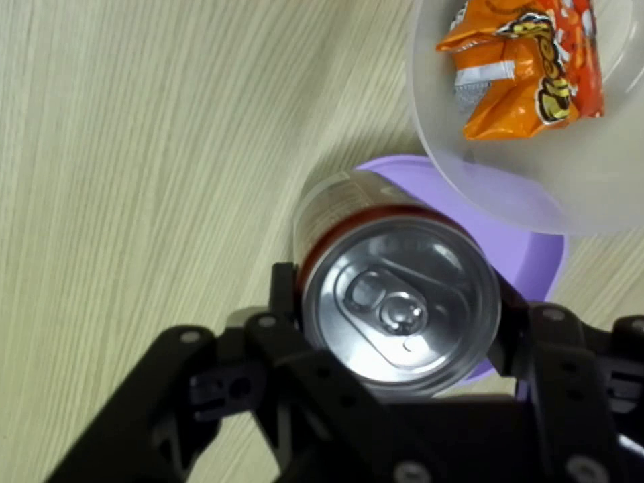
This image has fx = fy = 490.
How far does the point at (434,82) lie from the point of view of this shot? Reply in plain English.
The z-distance from the camera to the point at (434,82) is 27.6 centimeters.
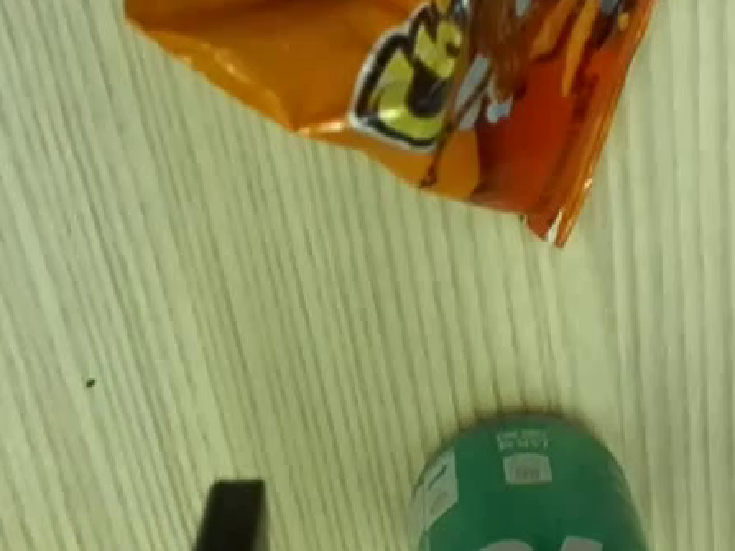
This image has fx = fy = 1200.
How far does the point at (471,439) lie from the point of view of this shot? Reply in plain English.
The z-distance from the camera to the point at (471,439) is 29.7 centimeters.
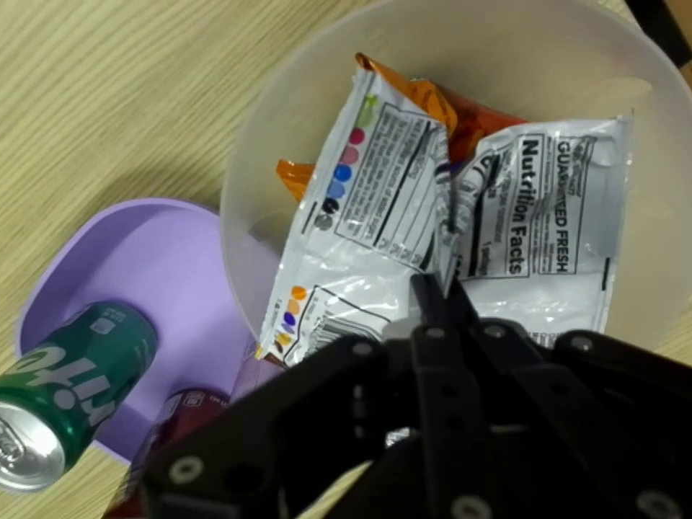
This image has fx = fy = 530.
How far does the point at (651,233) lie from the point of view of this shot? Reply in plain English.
The z-distance from the camera to the point at (651,233) is 23.7 centimeters.
